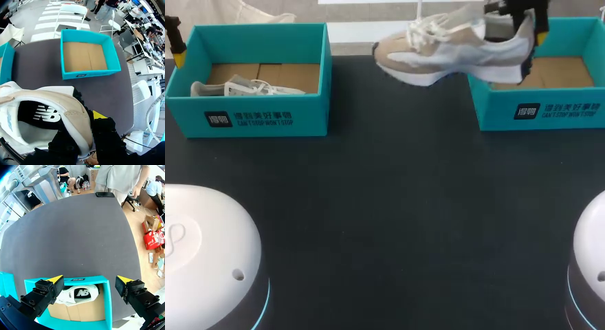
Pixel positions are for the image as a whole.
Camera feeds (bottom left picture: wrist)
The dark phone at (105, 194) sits 0.478 m from the camera.
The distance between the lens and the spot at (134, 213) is 1.245 m.
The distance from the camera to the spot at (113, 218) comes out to 0.414 m.
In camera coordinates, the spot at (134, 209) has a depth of 1.213 m.
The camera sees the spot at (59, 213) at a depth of 0.483 m.
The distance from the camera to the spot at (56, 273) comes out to 0.368 m.
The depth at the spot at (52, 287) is 0.073 m.
